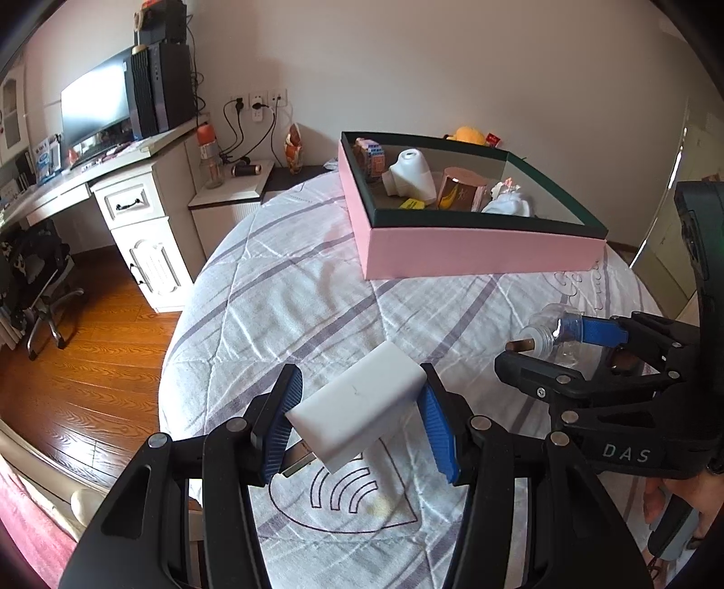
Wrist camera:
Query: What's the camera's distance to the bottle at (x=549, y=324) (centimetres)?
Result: 14.1 centimetres
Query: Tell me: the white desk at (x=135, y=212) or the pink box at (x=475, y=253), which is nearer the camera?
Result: the pink box
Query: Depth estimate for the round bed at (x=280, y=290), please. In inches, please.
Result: 7.7 inches
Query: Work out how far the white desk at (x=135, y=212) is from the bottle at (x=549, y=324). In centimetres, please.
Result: 107.6 centimetres
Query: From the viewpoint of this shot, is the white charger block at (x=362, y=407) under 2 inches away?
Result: no
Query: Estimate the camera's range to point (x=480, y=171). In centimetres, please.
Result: 38.9 centimetres
